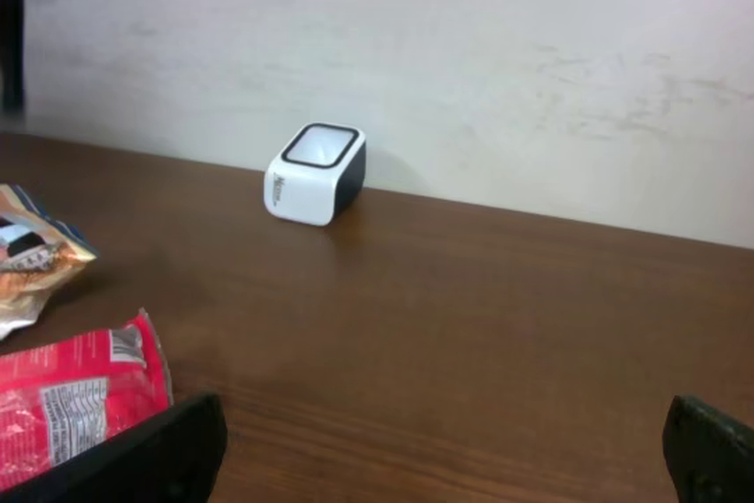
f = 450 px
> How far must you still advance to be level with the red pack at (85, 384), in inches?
around 4.8 in
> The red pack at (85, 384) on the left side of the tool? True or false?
true
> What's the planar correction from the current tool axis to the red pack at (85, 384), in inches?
left 7.8 in and down 3.9 in
